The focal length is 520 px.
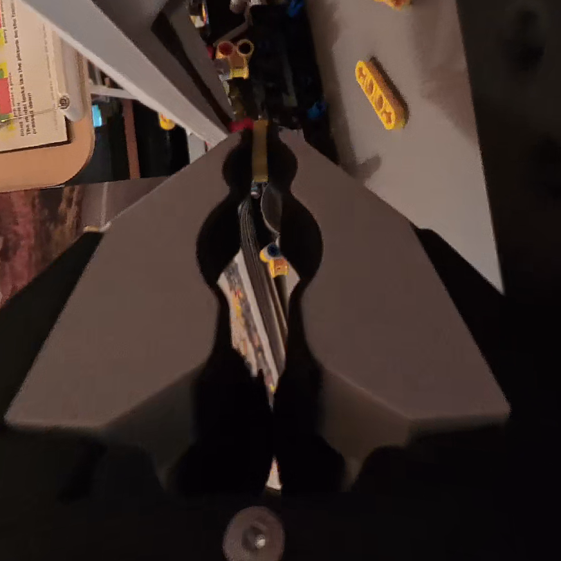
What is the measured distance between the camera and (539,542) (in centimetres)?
5.7

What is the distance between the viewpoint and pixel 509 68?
82mm

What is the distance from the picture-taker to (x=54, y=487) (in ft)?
0.205

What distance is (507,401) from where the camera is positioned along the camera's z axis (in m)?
0.072

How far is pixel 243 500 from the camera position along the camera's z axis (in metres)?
0.058

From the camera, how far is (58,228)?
48.2 cm

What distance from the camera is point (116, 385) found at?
7.2cm

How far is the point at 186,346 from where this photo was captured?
0.076 m
